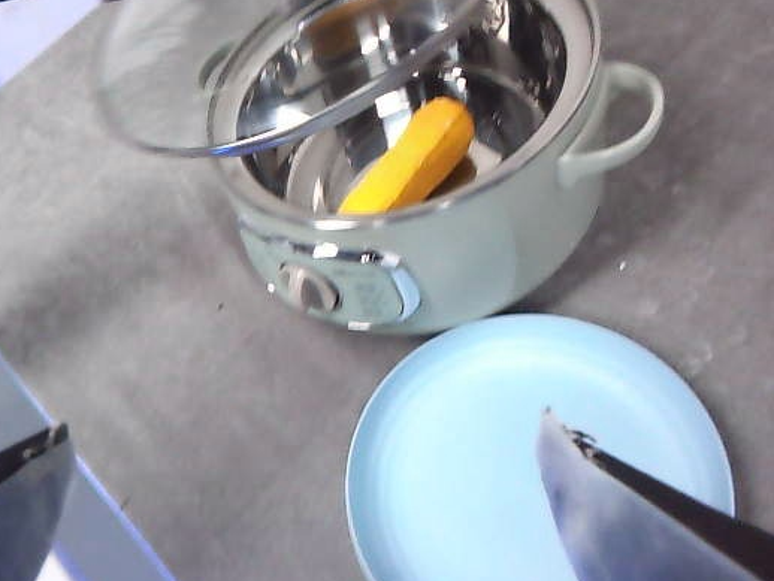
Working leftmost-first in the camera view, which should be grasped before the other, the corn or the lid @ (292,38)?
the lid

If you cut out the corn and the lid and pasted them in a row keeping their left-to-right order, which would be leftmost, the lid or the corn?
the lid

